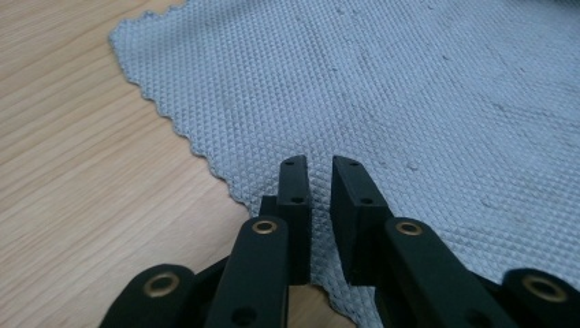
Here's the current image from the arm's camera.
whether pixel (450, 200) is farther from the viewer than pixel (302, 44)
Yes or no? no
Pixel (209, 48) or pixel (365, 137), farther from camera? pixel (209, 48)
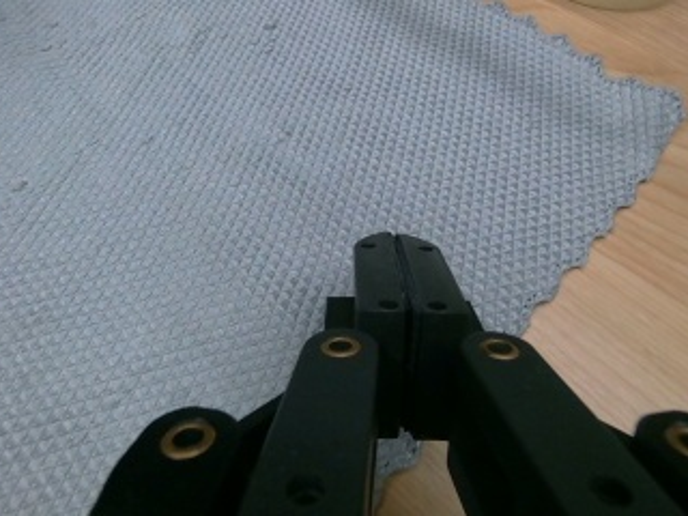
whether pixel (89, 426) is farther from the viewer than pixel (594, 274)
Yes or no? no
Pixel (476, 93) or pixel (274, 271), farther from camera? pixel (476, 93)
